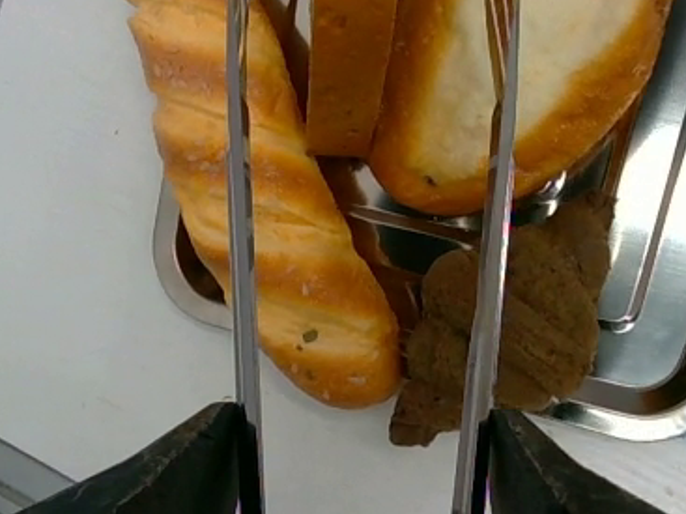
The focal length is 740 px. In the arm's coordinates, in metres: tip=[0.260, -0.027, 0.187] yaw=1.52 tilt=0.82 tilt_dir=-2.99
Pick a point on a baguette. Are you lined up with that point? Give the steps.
Baguette: pixel (326, 324)
Going straight down, the gripper lands at: (447, 360)
Error right in the image ≈ -0.050 m
Error up in the image ≈ 0.011 m
Image right, in the arm's axes = (cos(yaw), sin(yaw)) = (cos(1.52), sin(1.52)) = (0.051, 0.999)
Image up, in the arm's axes = (-sin(yaw), cos(yaw)) = (-0.999, 0.051)
Move = error right × image right + error up × image up = -0.050 × (0.051, 0.999) + 0.011 × (-0.999, 0.051) = (-0.014, -0.049) m
New position = tip + move = (0.260, -0.027) + (-0.014, -0.049) = (0.246, -0.076) m
Length of the move = √((-0.014)² + (-0.049)²) = 0.051 m
Lined up (within 0.02 m)? 0.051 ≥ 0.02, so no
